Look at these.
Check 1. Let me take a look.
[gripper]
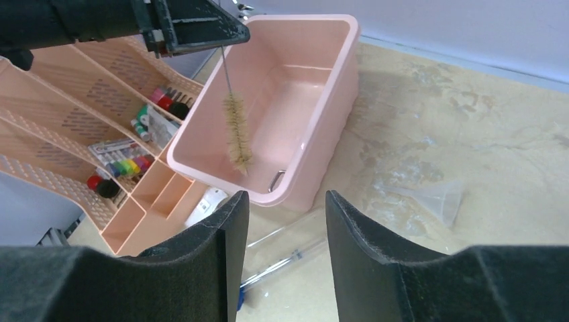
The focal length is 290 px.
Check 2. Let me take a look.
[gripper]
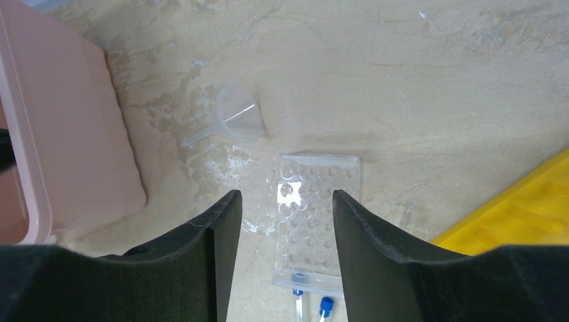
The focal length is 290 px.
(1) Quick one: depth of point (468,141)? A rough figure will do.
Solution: Roughly 0.27 m.
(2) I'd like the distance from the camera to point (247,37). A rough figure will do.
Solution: Roughly 0.34 m from the viewpoint.
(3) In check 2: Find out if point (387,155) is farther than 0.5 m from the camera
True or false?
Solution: False
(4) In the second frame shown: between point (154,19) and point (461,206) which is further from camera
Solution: Point (154,19) is farther.
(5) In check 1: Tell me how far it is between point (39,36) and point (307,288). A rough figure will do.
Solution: Roughly 0.41 m in a straight line.
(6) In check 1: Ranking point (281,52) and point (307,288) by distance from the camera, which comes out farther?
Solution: Point (281,52) sits farther back.
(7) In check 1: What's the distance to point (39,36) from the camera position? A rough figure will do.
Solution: Point (39,36) sits about 0.23 m away.
